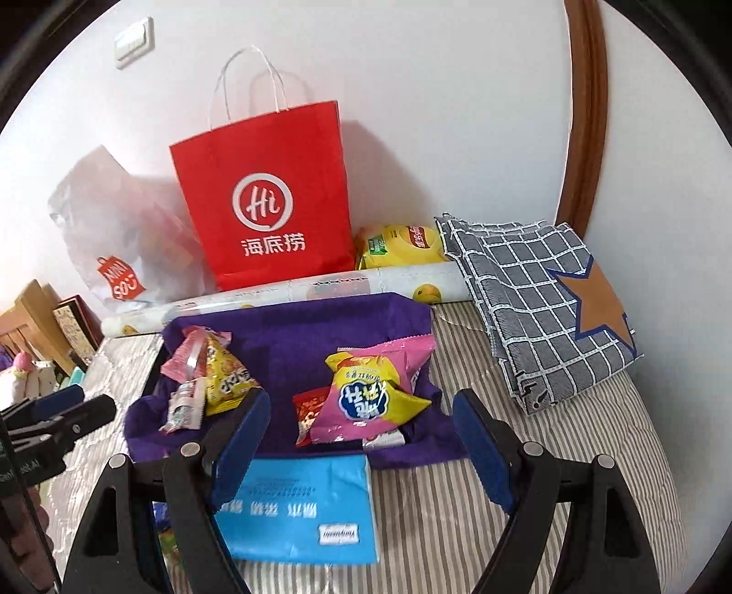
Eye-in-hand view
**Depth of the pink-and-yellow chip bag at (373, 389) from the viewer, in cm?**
about 21.3 centimeters

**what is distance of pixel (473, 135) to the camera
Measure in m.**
about 0.375 meters

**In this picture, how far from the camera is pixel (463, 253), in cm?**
about 34.2 centimeters

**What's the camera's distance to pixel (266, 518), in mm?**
about 154 millimeters

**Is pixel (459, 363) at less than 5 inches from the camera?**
no

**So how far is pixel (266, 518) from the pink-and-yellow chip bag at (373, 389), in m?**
about 0.130 meters

